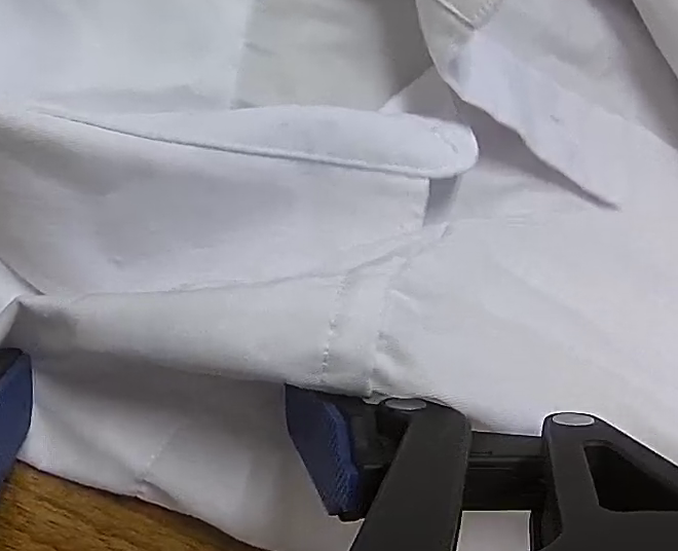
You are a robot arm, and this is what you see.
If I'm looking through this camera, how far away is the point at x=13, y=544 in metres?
approx. 0.153 m
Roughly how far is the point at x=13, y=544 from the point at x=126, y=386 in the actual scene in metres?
approx. 0.046 m
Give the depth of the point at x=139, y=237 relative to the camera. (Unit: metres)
approx. 0.146 m
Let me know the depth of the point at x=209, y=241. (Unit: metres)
approx. 0.150 m
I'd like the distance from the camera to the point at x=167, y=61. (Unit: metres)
approx. 0.184 m
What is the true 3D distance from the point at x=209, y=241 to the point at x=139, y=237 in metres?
approx. 0.014 m
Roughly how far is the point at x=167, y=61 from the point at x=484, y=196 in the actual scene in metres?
approx. 0.088 m
